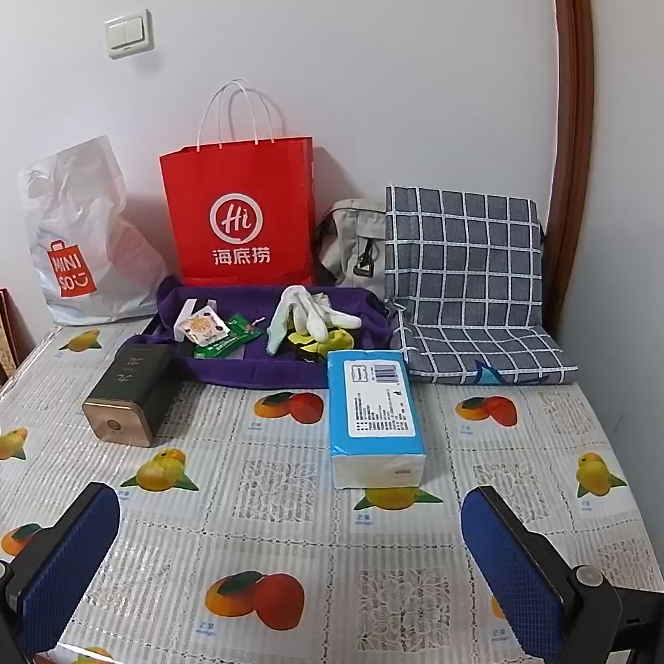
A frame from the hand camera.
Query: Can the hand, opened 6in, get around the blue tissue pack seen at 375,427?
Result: Yes.
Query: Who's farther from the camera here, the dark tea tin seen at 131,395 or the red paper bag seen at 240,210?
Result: red paper bag
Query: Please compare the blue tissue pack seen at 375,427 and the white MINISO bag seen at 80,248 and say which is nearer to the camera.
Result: blue tissue pack
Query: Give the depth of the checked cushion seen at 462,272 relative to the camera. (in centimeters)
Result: 55.8
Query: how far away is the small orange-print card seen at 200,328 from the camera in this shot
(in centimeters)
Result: 57.3
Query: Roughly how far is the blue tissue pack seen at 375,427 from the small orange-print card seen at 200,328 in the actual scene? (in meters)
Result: 0.312
